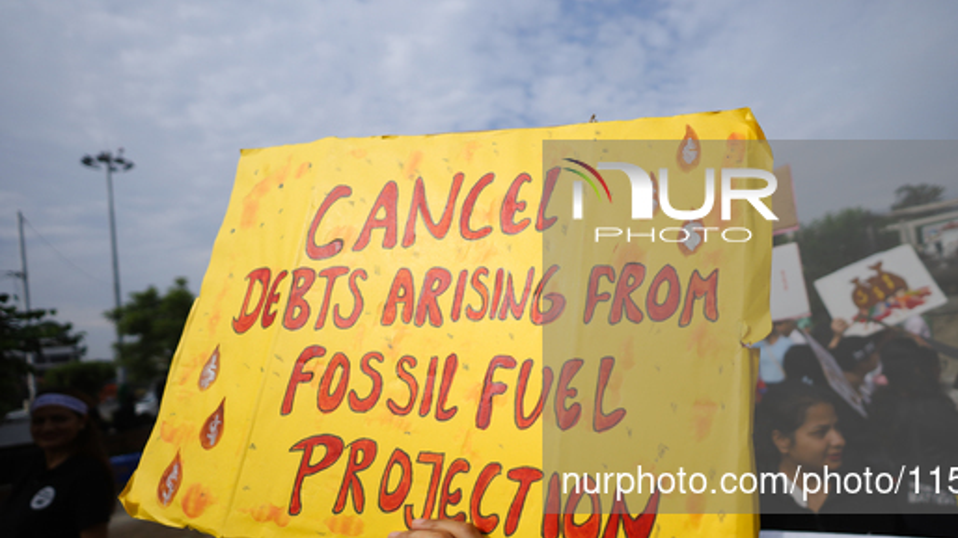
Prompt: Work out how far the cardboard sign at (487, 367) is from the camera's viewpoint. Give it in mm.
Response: The camera's distance to the cardboard sign at (487, 367) comes out to 665 mm.

